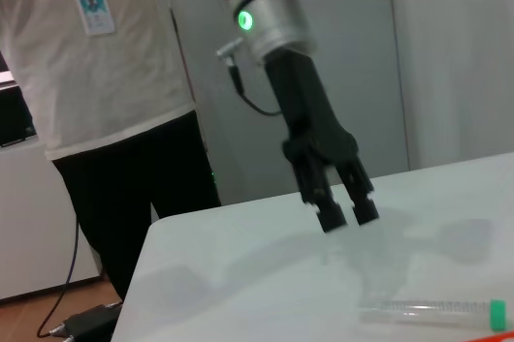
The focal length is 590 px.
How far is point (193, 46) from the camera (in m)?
1.966
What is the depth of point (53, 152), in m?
1.221
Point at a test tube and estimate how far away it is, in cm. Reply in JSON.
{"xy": [433, 312], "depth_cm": 50.0}
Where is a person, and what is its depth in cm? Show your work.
Position in the image: (107, 77)
Edges: (42, 141), (193, 102)
Apparent size = √((193 - 42)² + (141 - 102)²) = 156 px
Physical size ≈ 34.3 cm
Depth = focal length · physical size / apparent size = 590 · 34.3 / 156 = 129.7 cm
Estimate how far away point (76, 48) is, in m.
1.158
